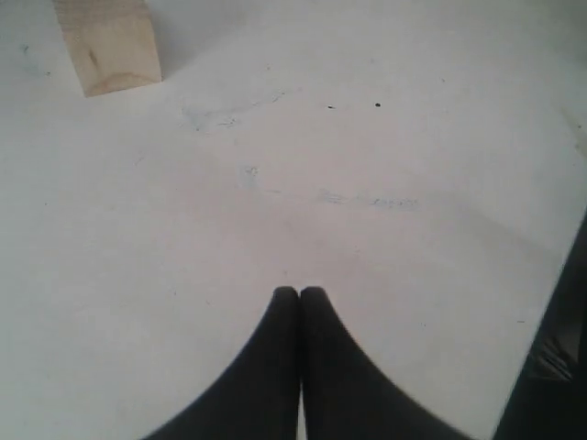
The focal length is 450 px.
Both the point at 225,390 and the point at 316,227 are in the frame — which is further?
the point at 316,227

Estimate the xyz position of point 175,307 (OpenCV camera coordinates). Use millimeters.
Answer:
(-72, 67, 282)

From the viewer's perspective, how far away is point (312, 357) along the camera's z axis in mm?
83

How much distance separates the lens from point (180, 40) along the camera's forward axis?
41.9 cm

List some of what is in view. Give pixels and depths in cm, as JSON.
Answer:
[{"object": "pale wooden cube", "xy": [108, 47], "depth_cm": 33.1}]

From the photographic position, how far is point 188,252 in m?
0.304

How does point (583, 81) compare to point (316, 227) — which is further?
point (583, 81)

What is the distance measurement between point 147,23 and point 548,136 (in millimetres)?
347

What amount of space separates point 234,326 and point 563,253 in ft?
0.808

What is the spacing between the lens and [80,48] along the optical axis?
0.318 metres

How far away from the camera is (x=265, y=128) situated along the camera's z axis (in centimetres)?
37.3

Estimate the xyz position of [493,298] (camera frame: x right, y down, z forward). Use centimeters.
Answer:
(13.8, 6.7, 31.0)

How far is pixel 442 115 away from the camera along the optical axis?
0.403m

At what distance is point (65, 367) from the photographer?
257 millimetres

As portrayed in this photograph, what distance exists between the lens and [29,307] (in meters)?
0.273

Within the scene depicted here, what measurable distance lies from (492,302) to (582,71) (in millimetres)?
294

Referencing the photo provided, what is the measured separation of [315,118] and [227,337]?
0.197 metres

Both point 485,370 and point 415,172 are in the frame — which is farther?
point 415,172
